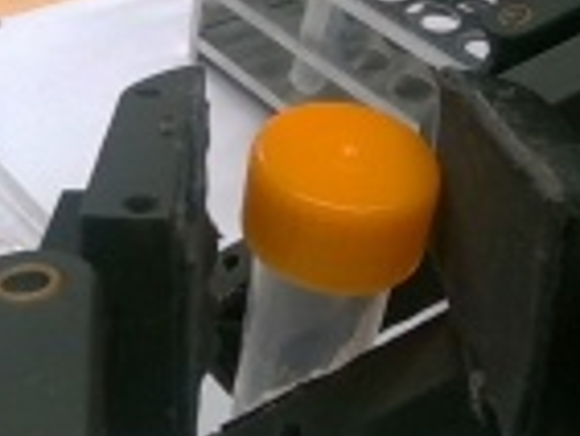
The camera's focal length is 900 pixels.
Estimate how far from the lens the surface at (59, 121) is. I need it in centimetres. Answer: 35 cm
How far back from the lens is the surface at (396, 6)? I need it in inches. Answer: 12 in
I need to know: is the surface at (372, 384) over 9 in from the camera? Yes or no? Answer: no
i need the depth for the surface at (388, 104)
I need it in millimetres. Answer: 319 mm
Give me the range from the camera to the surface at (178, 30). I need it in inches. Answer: 16 in
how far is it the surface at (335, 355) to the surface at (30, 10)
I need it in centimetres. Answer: 34 cm
